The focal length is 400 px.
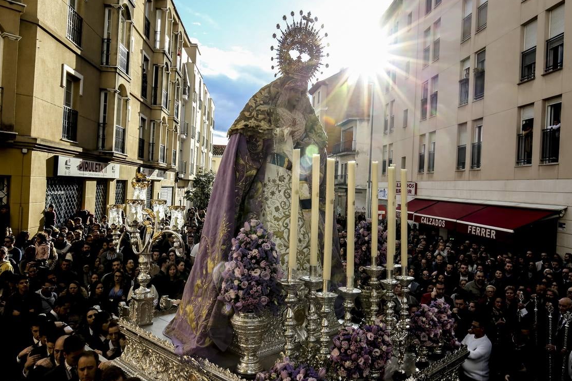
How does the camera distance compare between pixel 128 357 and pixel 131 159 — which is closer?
pixel 128 357

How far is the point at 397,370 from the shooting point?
2.92 meters

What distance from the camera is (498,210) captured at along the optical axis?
1290 cm

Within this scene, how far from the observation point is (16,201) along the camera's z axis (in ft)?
36.5

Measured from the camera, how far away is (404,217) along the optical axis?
9.61 ft

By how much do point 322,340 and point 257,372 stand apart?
22.8 inches

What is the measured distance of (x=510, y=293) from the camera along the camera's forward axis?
6.71m

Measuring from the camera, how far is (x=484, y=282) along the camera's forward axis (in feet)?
26.9

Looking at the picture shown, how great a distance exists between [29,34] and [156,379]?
11.2m

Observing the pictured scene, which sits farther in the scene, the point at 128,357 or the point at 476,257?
the point at 476,257

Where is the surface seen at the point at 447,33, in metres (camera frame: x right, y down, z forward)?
(7.51, -7.30, 18.27)

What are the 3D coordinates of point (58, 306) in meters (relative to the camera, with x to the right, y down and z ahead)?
(-3.12, 1.59, 5.65)

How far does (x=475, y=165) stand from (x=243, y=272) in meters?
15.1

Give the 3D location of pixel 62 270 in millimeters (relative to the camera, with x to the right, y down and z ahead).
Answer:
(-4023, 1428, 7378)

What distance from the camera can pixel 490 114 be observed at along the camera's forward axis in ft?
47.3

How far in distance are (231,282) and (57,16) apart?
12.9 m

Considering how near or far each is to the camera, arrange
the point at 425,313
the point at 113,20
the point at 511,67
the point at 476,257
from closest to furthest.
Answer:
1. the point at 425,313
2. the point at 476,257
3. the point at 511,67
4. the point at 113,20

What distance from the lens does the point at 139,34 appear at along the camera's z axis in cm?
1938

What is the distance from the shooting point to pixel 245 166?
3.76 meters

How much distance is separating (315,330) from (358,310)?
153 centimetres

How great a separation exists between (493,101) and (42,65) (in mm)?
14667

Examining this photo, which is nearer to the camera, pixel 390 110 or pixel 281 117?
pixel 281 117

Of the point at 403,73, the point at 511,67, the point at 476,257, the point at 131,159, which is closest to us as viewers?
the point at 476,257
